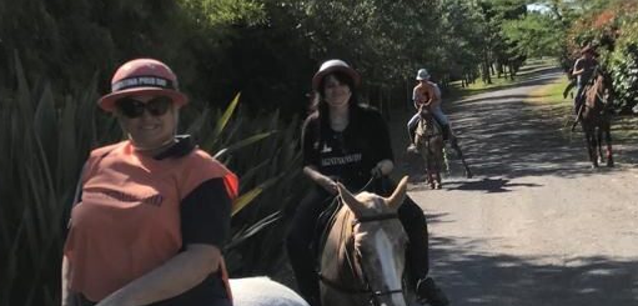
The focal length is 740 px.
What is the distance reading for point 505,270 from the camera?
8.30 m

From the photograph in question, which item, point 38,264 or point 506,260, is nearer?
point 38,264

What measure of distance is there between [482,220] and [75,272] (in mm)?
9261

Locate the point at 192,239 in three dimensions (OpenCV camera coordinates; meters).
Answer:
(-0.41, 0.28, 2.40)

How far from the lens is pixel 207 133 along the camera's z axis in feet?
24.1

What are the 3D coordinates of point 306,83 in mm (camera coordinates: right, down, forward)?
(-374, -2081, 22077)

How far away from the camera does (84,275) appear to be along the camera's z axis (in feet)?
8.21

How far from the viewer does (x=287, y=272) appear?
25.3ft

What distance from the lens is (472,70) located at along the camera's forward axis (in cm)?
7185

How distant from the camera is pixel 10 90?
8.29m

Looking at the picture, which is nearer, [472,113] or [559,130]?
[559,130]

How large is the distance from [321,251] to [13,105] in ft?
8.14

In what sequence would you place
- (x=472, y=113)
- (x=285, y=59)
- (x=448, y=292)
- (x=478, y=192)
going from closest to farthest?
1. (x=448, y=292)
2. (x=478, y=192)
3. (x=285, y=59)
4. (x=472, y=113)

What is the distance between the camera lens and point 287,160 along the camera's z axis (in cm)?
782

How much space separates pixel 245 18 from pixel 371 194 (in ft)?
54.8

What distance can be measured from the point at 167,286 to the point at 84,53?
863 cm

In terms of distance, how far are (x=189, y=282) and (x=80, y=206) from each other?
0.47 metres

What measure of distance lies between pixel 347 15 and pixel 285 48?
6.68ft

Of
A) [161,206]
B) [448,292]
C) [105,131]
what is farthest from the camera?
[448,292]

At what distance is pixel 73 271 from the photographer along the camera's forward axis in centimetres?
258

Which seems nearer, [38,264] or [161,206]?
[161,206]

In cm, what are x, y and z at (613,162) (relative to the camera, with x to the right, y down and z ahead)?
(603, 20, 1558)

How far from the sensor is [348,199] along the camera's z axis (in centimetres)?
440
